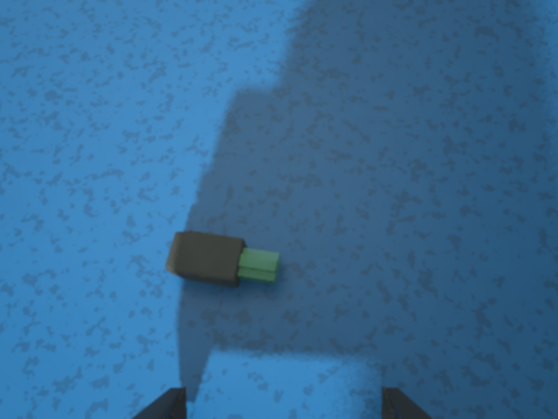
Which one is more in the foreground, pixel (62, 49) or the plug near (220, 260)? That's the plug near (220, 260).
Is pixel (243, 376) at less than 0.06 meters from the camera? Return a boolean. false
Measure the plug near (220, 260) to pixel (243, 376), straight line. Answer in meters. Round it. 0.04 meters or so.
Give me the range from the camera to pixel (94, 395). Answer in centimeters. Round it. Looks like 16 centimeters.
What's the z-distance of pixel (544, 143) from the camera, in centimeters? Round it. Somewhere near 19 centimeters.
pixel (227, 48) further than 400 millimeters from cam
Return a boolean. false
